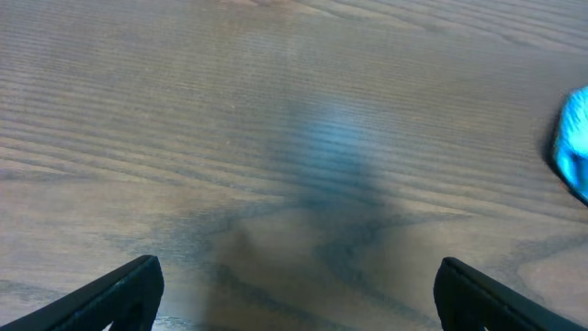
Q: lateral offset of the fuzzy blue top cloth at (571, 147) from the end effector's fingertips.
A: 210 mm to the right
Q: Still short of the fuzzy blue top cloth after the jaws advance 200 mm straight ahead? True or false?
A: false
